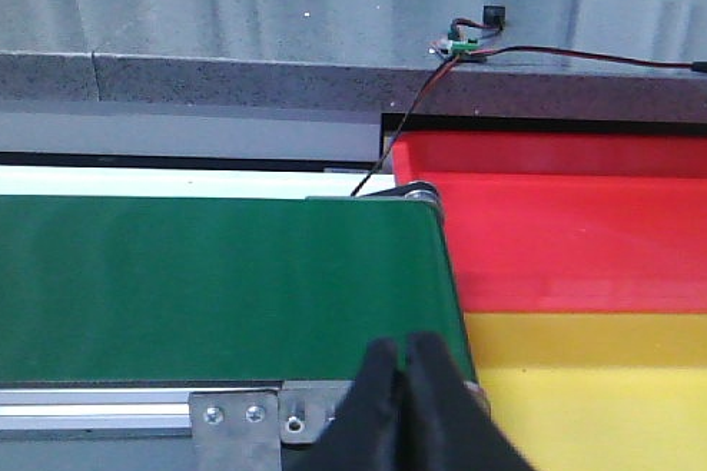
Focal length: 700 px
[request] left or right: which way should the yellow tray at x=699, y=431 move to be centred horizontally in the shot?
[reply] left
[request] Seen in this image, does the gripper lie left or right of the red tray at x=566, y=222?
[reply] left
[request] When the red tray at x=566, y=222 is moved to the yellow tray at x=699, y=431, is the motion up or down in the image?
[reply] down
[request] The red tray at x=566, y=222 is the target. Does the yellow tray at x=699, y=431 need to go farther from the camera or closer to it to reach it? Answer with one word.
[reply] farther
